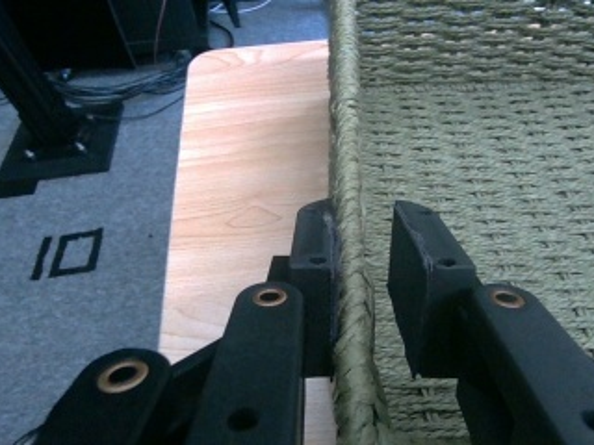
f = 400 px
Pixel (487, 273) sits 19.9 cm from the camera.
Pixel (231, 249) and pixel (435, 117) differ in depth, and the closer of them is pixel (231, 249).
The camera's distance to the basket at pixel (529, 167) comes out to 23.8 cm.
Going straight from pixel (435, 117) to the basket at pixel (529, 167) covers 6.9 cm.
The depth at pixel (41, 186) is 117.4 cm.
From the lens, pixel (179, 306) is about 21.1 cm away.
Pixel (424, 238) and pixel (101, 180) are 122.7 cm apart.
